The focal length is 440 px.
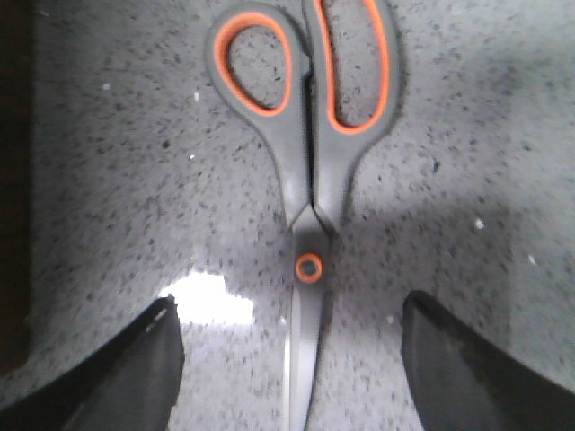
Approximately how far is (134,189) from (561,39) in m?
0.188

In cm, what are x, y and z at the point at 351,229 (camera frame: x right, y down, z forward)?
(2.6, 1.0, 18.5)

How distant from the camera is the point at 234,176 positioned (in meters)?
0.190

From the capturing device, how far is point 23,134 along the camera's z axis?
0.633ft

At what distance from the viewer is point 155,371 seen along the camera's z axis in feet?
0.312

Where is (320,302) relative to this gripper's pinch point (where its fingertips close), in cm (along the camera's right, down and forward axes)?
(1.1, 0.7, 6.0)

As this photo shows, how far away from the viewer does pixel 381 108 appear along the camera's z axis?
0.173 meters

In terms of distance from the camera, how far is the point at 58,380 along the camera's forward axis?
0.077 meters

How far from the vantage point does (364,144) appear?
6.83 inches

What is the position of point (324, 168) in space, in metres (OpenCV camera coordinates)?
(0.014, -0.015, 0.175)

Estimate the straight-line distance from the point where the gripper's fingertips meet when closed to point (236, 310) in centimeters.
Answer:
7.7

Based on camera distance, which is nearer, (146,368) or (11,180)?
(146,368)

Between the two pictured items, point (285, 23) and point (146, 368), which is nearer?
point (146, 368)

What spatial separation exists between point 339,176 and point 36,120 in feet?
0.453

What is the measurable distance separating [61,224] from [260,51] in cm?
11.6

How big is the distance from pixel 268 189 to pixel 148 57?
0.079 m

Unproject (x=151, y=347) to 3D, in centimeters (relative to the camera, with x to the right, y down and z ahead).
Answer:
(-2.9, 3.0, 9.3)

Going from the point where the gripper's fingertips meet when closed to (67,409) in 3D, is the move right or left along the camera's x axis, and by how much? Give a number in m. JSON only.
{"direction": "left", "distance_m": 0.035}

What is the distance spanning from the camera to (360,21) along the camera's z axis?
185mm

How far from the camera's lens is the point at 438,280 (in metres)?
0.181

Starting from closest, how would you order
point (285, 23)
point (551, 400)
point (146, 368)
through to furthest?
point (551, 400) < point (146, 368) < point (285, 23)

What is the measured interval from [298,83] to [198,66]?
4.8cm

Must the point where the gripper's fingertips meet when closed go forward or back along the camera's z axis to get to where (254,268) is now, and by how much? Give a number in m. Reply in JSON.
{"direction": "forward", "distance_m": 0.071}

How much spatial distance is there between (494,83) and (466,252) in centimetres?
6.9

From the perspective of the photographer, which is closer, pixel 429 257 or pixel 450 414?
pixel 450 414

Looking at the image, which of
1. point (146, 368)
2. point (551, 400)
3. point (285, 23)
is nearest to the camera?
point (551, 400)

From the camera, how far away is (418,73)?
183 millimetres
